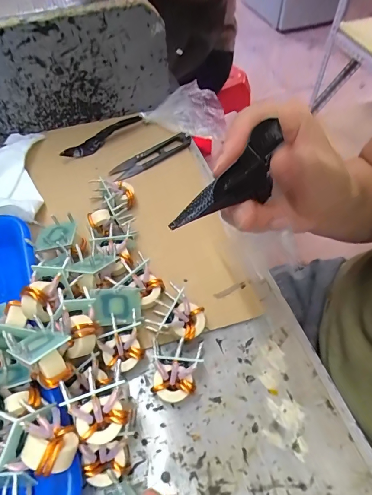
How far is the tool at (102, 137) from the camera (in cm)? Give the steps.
Edge pixels: (66, 157), (140, 116)
Physical size across the view ≈ 10.2 cm
Apparent size = √((140 - 66)² + (157 - 116)²) = 85 px
Focal length ≈ 330 px
Distance from the camera = focal length × physical size / apparent size = 330 × 10.2 / 85 = 39.6 cm
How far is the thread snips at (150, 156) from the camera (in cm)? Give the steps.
Edge pixels: (110, 176), (189, 135)
Physical size across the view ≈ 10.1 cm
Apparent size = √((189 - 110)² + (176 - 135)²) = 89 px
Distance from the camera = focal length × physical size / apparent size = 330 × 10.1 / 89 = 37.4 cm
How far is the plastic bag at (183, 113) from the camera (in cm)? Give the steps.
Edge pixels: (140, 113), (225, 129)
Physical size across the view ≈ 10.6 cm
Apparent size = √((225 - 140)² + (129 - 113)²) = 86 px
Distance from the camera = focal length × physical size / apparent size = 330 × 10.6 / 86 = 40.7 cm
